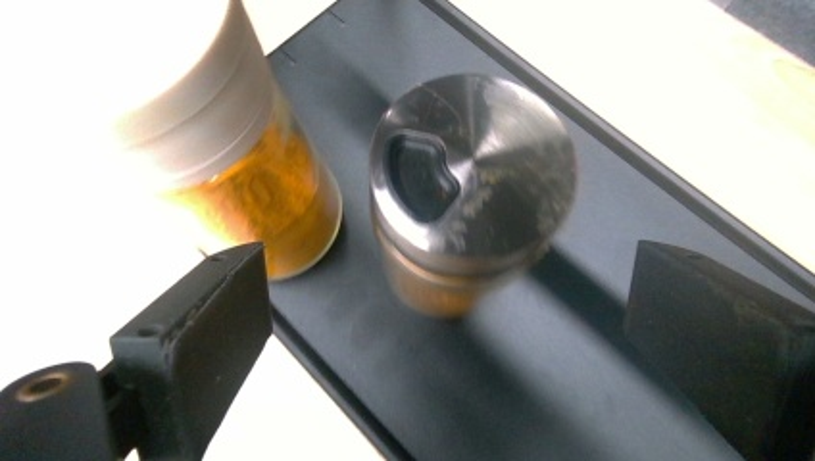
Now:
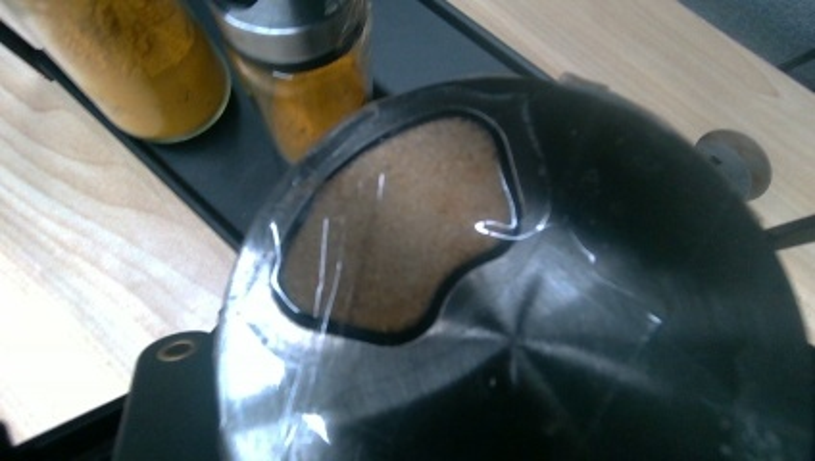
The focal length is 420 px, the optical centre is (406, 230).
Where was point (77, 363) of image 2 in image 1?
out of view
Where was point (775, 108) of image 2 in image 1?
out of view
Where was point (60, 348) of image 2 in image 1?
out of view
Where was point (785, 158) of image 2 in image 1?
out of view
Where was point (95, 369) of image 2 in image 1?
out of view
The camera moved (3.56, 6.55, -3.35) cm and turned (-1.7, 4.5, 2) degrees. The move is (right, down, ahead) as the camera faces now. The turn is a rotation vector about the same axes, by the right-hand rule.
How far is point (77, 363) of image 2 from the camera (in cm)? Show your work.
Match in image 1: out of view, so can't triangulate
Depth by eye ≈ 23.4 cm
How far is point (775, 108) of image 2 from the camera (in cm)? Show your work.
Match in image 1: out of view, so can't triangulate
Depth by eye ≈ 31.1 cm
